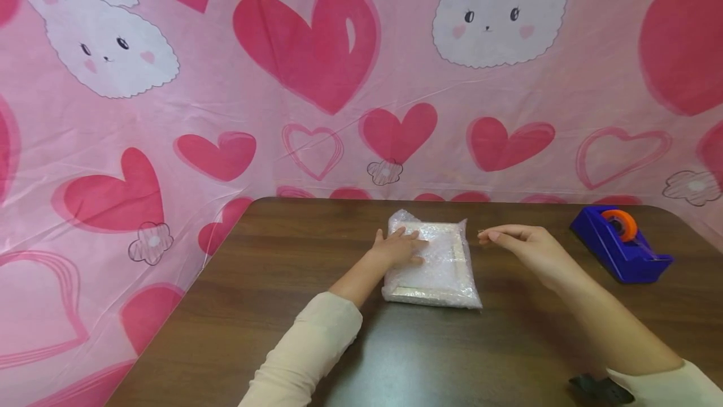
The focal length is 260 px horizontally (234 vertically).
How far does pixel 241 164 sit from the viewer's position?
0.608 m

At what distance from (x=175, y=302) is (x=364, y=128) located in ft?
1.742

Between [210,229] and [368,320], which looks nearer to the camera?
[368,320]

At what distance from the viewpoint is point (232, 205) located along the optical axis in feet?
2.393

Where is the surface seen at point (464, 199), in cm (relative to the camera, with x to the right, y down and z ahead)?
(25.3, -0.8, 65.0)

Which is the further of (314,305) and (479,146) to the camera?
(479,146)

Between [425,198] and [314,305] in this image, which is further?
[425,198]

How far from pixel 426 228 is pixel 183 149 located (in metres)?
0.534

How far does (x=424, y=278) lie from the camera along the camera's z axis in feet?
1.528

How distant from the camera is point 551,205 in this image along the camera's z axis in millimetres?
644

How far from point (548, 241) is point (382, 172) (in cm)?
37.3

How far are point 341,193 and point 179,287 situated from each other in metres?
0.416

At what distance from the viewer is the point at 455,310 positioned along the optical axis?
0.438 m

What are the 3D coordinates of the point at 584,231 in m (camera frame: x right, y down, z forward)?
(0.443, 0.064, 0.522)

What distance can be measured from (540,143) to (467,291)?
1.142 ft

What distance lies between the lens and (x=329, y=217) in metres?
0.650

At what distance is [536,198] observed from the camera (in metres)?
0.623

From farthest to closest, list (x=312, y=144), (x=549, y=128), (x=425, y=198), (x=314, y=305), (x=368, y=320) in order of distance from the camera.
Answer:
(x=425, y=198) → (x=312, y=144) → (x=549, y=128) → (x=368, y=320) → (x=314, y=305)

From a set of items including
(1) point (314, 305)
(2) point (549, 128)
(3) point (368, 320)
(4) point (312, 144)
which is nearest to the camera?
(1) point (314, 305)

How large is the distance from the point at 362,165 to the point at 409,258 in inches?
10.77

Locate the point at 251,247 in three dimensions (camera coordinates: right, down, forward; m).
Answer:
(-0.244, 0.111, 0.578)

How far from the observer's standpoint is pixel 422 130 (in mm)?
535

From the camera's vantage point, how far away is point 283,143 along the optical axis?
61.6 cm
